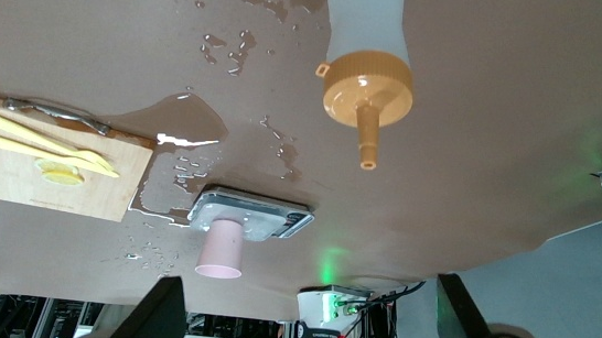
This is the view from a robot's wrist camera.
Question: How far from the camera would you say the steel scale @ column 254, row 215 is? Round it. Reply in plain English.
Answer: Its depth is about 0.73 m.

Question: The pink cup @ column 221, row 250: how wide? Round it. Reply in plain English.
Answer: Close to 0.06 m.

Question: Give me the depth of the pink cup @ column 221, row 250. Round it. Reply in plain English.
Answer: Close to 0.70 m.

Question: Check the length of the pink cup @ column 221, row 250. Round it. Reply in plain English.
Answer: Somewhere around 0.10 m.

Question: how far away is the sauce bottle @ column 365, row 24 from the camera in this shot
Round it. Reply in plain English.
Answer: It's roughly 0.25 m from the lens.

